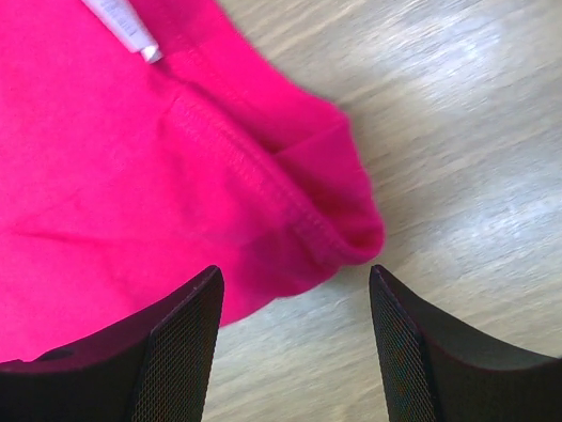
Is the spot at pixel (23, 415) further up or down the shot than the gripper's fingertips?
The spot at pixel (23, 415) is further down in the shot.
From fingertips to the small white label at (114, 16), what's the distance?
It's 10.9 cm.
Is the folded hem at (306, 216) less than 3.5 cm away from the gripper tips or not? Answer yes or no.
yes
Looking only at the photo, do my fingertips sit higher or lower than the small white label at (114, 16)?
In the photo, the fingertips appear lower than the small white label at (114, 16).
